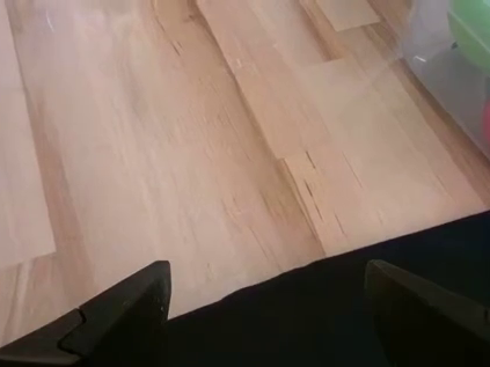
(1) Work out where to send the fingers, relative to themselves, to reach the light green toy seen at (485,35). [cm]
Solution: 12.0 cm right, then 7.4 cm up, then 12.4 cm forward.
(2) To get the black cloth seen at (277,354) straight ahead of the gripper, up or down in its camera view?
Solution: Down.
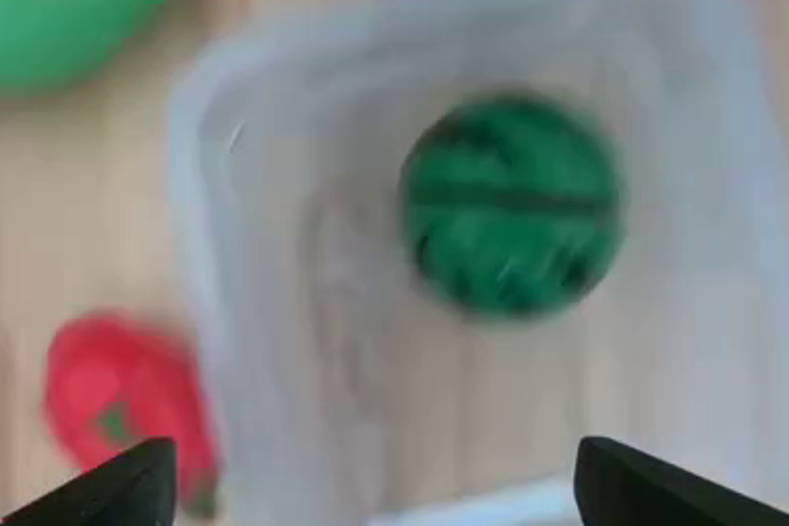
(3) Work out where to send the fingers, relative to themselves, to reach the dark green watermelon ball seen at (510,174). [cm]
Solution: 3.3 cm right, then 3.8 cm up, then 6.9 cm forward.
